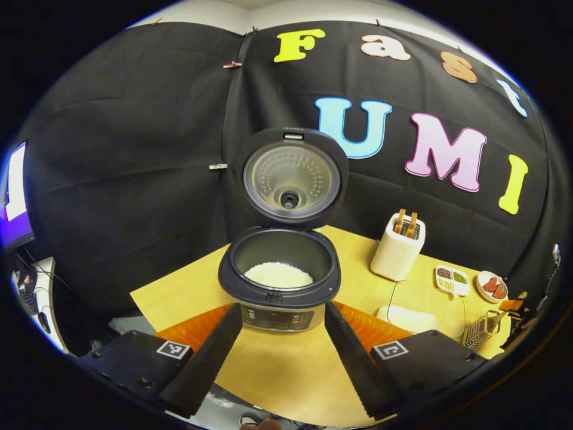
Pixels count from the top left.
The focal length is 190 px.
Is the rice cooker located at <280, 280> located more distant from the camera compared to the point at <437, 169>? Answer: No.
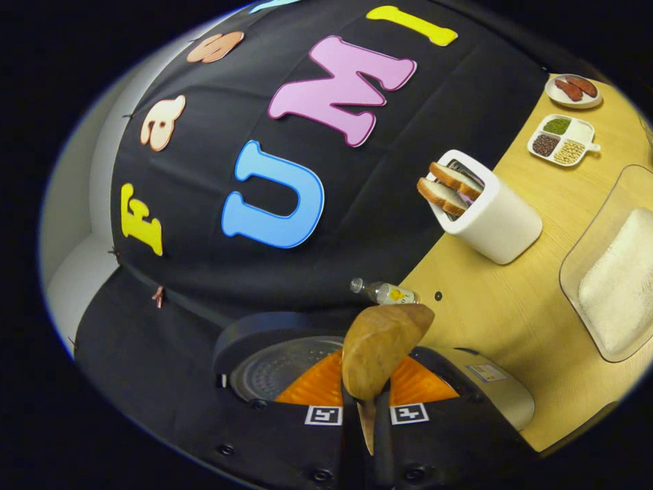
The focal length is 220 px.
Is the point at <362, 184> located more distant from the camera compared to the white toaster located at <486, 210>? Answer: Yes.
